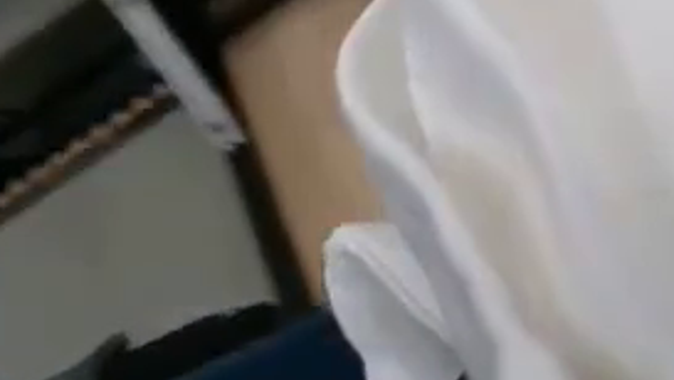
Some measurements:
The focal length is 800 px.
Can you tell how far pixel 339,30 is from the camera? 69.1 cm.
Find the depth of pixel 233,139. 67.3 cm.
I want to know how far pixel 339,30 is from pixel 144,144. 19.3 cm.
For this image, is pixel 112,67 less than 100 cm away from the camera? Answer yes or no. Yes.
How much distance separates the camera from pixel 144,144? 72.3 cm.
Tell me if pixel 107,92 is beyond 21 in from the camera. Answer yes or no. Yes.
